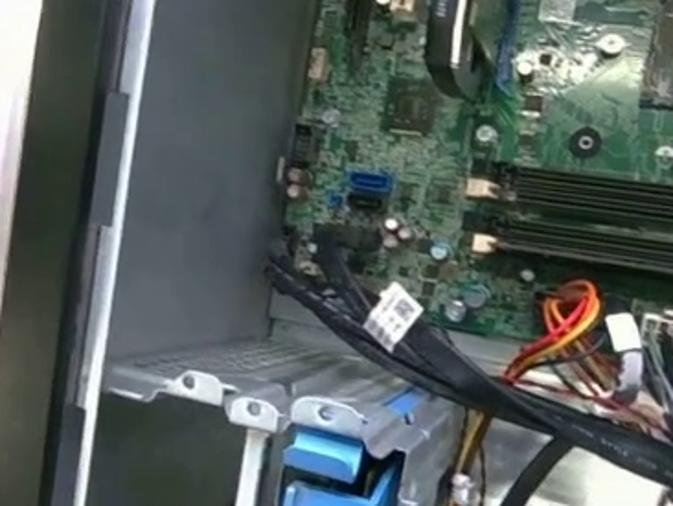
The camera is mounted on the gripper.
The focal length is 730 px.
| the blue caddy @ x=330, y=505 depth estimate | 16.6 centimetres |
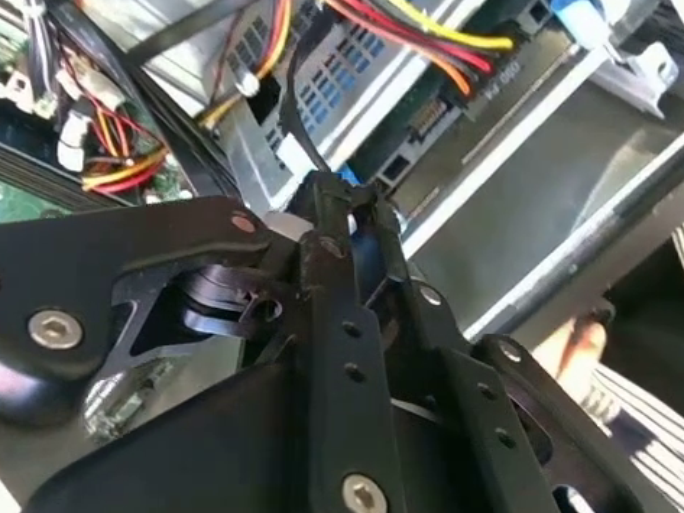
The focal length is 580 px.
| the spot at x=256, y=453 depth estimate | 7.0 centimetres |
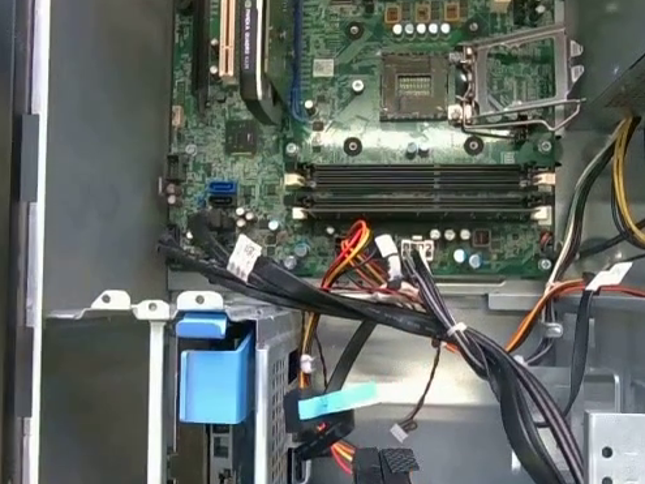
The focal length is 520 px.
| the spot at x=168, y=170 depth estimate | 33.6 centimetres |
